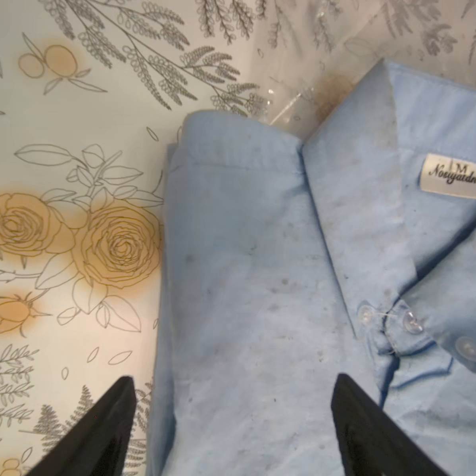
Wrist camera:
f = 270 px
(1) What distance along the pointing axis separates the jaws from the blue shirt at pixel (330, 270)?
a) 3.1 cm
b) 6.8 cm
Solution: b)
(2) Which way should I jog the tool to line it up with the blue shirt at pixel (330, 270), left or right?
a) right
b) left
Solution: a)
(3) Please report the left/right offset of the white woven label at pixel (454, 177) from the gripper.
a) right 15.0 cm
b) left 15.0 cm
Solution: a)
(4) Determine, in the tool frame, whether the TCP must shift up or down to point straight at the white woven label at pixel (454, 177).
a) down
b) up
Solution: b)
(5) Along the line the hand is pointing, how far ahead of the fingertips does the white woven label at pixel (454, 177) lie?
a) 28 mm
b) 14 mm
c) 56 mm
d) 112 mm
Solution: d)
